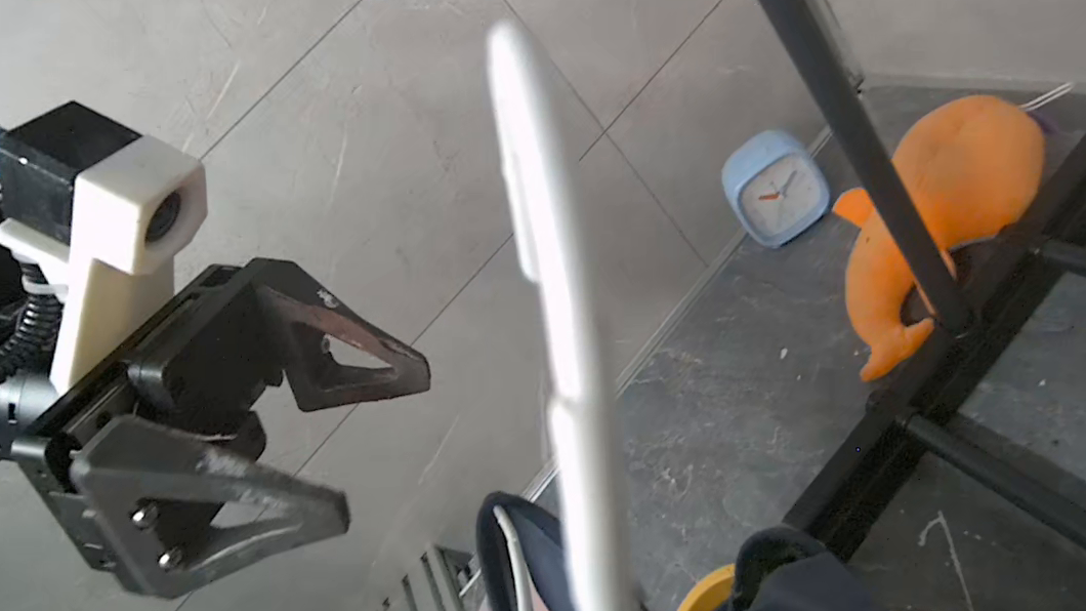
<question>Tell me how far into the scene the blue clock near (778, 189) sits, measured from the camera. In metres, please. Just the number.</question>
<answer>0.690</answer>
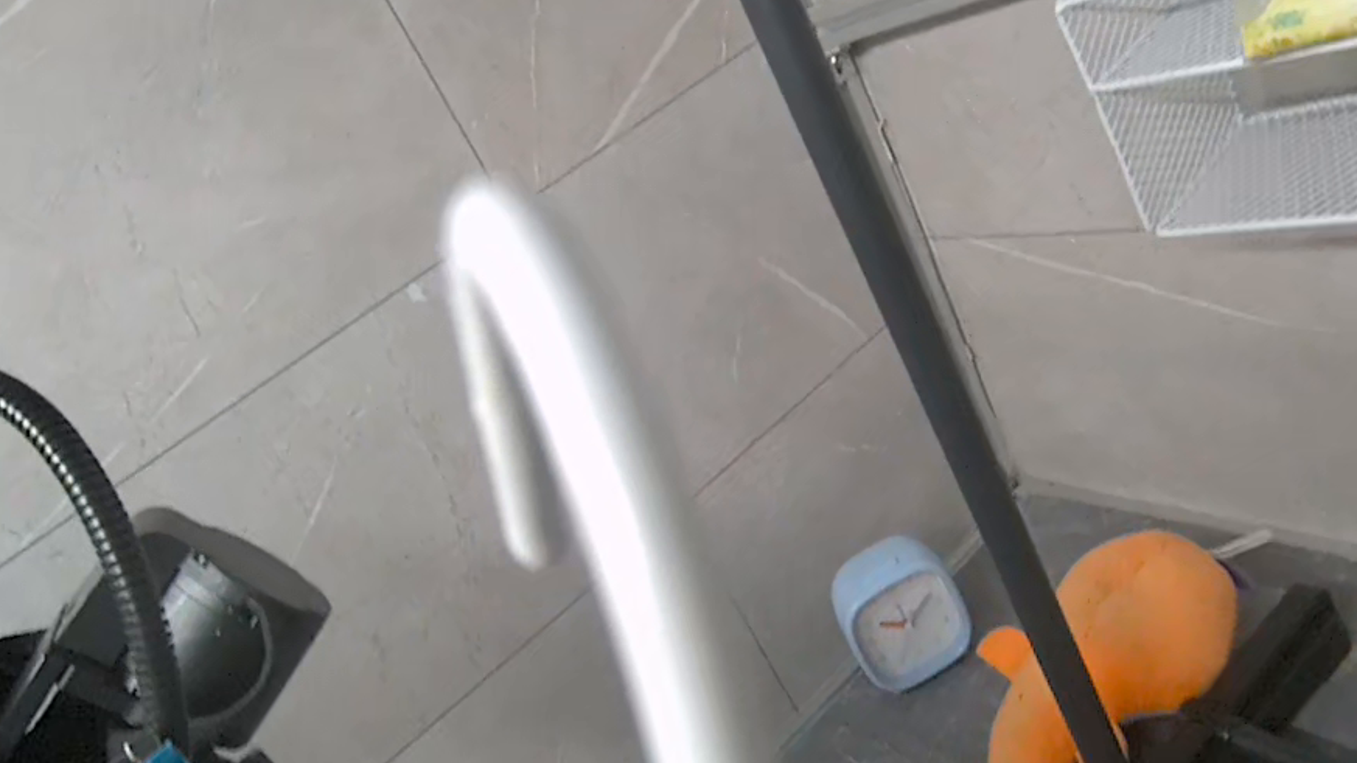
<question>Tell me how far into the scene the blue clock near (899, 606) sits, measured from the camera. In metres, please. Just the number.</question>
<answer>0.782</answer>
